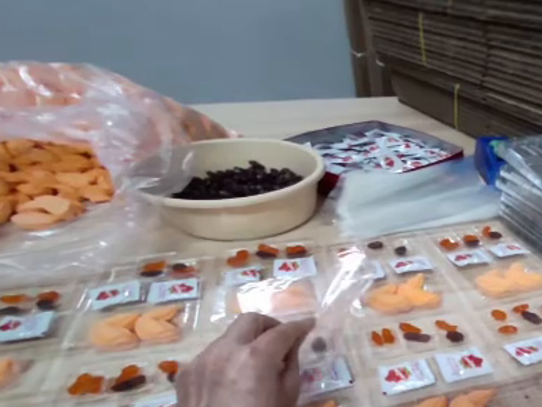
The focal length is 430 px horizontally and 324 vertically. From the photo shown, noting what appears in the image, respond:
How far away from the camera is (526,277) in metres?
0.454

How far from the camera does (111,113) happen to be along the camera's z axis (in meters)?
0.683

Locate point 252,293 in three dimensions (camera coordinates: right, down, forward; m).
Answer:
(-0.025, 0.132, 0.518)

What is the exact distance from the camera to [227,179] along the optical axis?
77.6 cm

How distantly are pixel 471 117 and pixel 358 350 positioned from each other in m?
0.773

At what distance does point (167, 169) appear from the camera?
645 mm

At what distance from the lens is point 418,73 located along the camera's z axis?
1.053 m

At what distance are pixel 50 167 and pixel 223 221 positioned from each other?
1.116 feet

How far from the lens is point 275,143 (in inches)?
30.82

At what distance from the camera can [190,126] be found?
83.5cm

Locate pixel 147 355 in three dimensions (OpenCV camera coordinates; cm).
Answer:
(-12.0, 19.4, 45.8)

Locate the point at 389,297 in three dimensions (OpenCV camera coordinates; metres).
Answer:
(0.120, 0.131, 0.467)

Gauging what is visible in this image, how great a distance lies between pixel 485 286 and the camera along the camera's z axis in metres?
0.458

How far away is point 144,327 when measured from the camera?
0.498 metres
